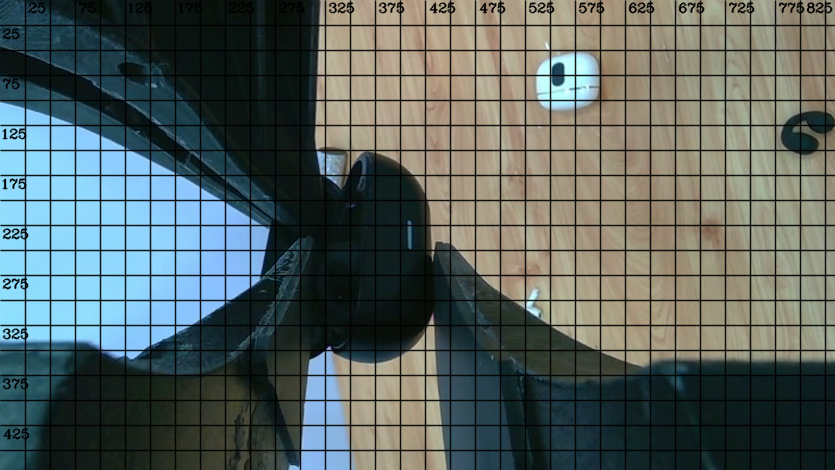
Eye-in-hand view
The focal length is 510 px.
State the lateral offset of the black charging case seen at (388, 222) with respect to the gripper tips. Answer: 0.3 centimetres right, roughly.
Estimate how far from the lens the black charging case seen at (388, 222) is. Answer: The camera is 14.6 centimetres from the black charging case seen at (388, 222).
